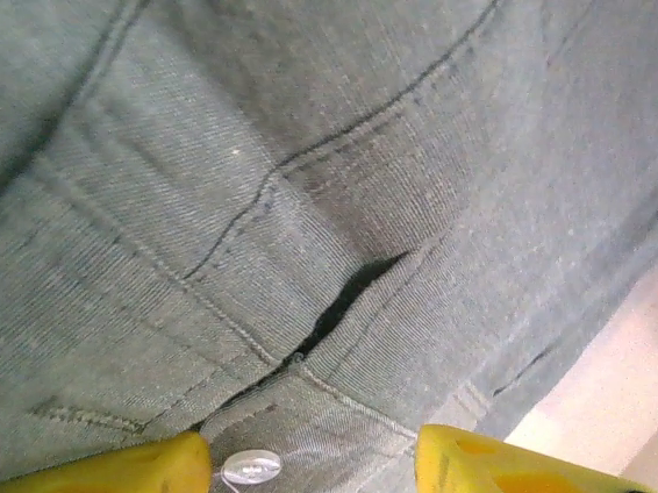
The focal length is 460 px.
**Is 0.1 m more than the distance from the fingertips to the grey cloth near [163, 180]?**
Yes.

